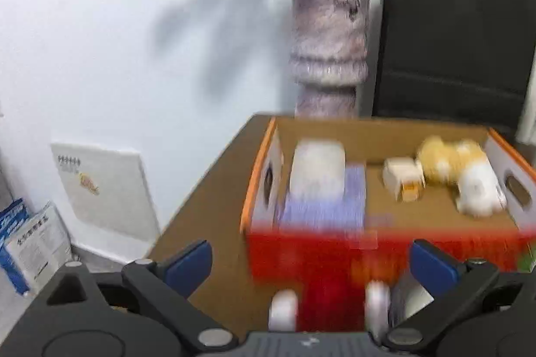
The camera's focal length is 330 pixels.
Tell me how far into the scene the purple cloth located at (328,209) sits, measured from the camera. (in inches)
14.2 in
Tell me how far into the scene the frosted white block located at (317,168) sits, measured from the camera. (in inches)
15.1 in
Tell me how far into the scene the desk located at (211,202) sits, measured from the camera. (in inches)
15.0 in
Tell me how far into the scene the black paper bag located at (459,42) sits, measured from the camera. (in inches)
17.0 in
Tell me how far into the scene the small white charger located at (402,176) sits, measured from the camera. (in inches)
15.1 in
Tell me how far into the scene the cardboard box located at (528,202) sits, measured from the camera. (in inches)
13.0 in
